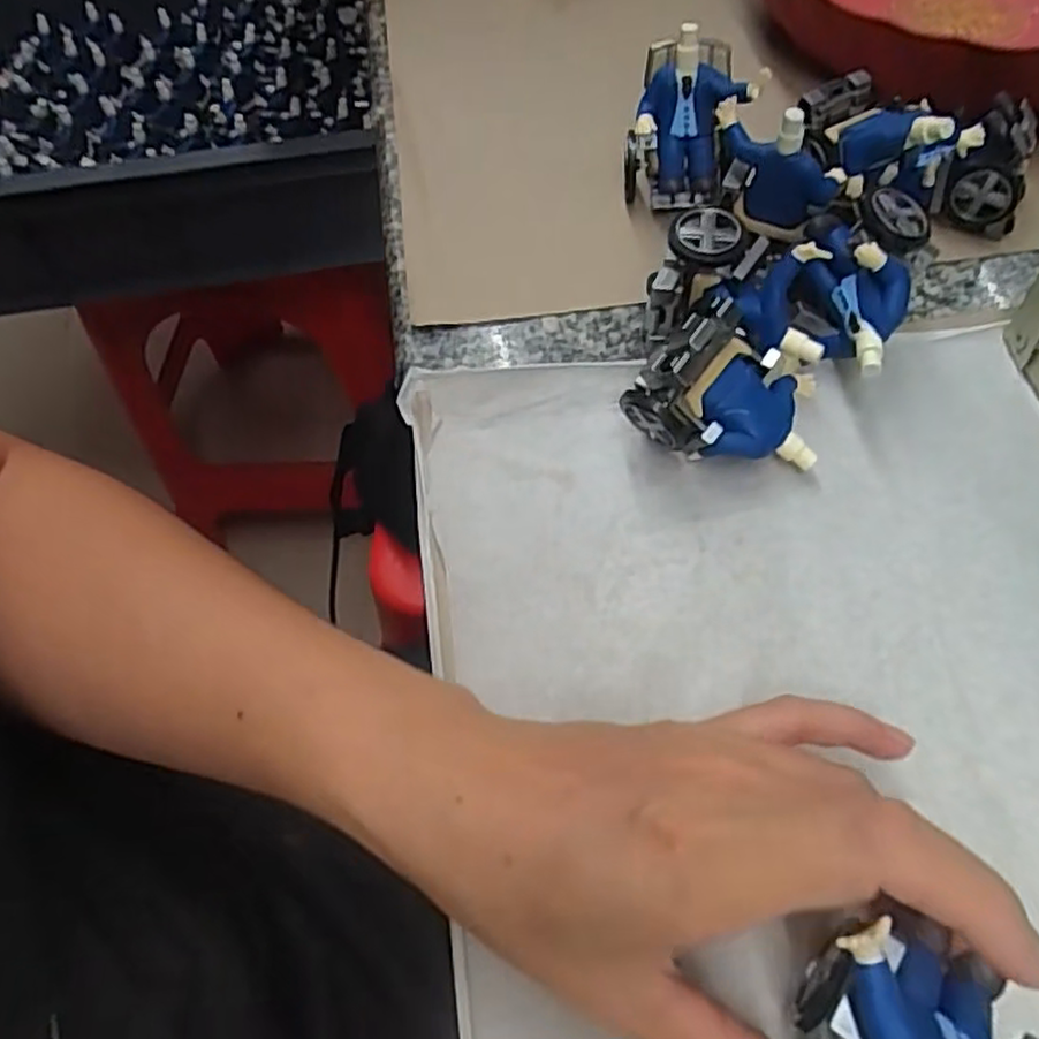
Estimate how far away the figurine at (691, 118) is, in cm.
34.5
